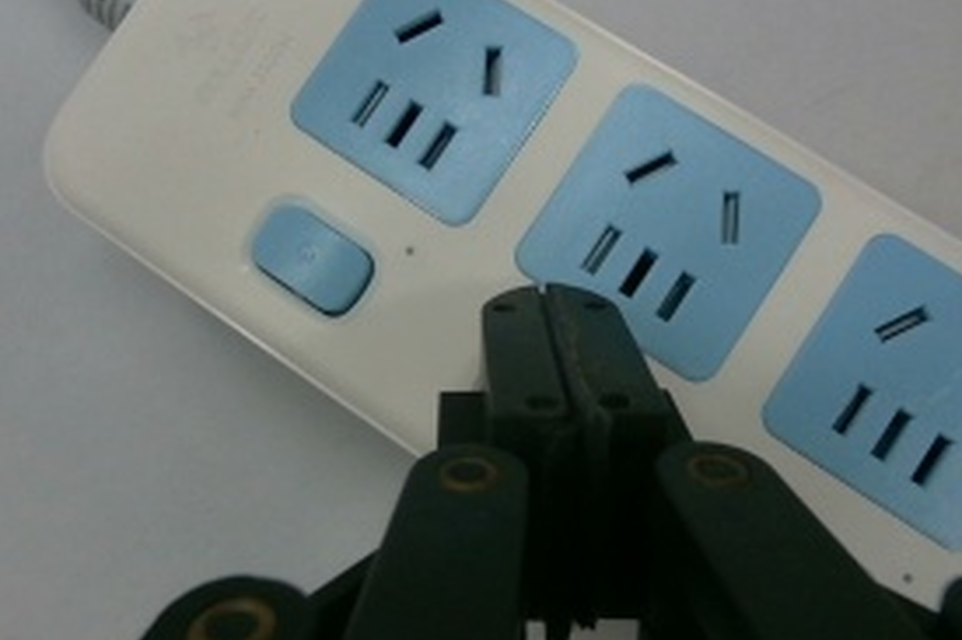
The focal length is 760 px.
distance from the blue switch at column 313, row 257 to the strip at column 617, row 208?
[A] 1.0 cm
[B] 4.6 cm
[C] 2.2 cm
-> B
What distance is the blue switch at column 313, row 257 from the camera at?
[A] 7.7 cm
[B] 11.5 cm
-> B
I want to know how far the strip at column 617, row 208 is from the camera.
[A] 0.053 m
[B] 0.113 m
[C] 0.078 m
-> B
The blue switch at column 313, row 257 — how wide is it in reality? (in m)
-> 0.011 m.
